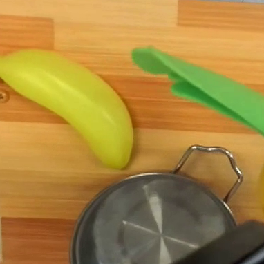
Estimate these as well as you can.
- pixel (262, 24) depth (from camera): 298 millimeters.
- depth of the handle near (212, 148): 314 millimeters.
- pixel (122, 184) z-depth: 300 millimeters.
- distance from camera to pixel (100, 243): 301 millimeters.
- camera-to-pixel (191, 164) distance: 321 millimeters.
